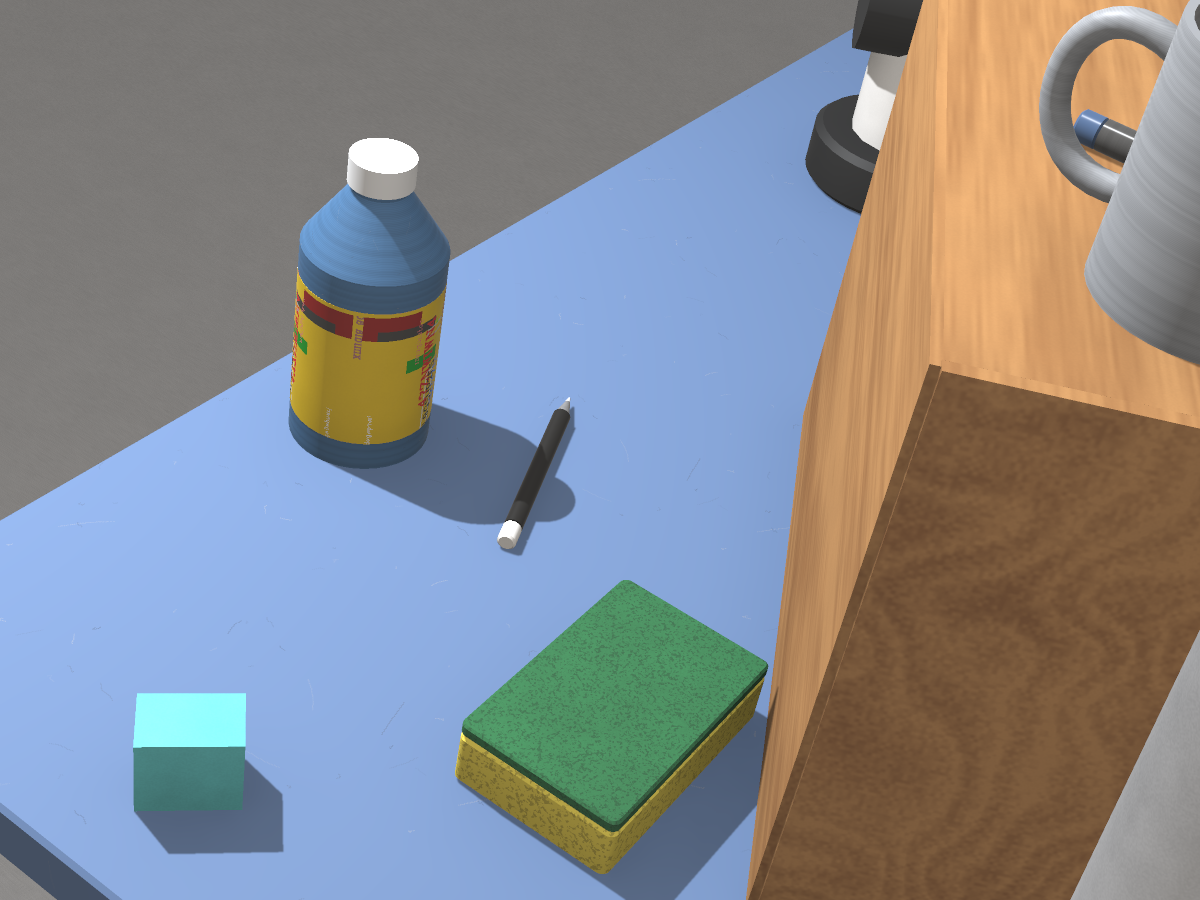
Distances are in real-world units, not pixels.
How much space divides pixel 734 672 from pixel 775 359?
27.5 centimetres

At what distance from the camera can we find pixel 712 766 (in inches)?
28.54

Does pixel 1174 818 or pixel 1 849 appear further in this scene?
pixel 1 849

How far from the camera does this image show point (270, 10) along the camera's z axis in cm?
302.7

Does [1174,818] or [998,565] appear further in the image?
[998,565]

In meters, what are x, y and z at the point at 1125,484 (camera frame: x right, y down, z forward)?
(0.154, 0.010, 0.523)

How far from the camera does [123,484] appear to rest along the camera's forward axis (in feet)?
2.62

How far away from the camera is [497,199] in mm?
2668

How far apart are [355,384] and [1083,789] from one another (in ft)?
1.21

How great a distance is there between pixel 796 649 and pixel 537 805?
11.7cm

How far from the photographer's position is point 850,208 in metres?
1.09

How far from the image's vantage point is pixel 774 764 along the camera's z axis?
26.86 inches

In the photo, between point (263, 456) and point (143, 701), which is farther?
point (263, 456)

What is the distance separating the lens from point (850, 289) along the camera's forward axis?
0.81 m

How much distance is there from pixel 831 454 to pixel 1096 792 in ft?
0.62

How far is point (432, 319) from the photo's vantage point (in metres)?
0.80

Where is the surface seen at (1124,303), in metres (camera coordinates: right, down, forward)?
(0.159, -0.044, 0.541)

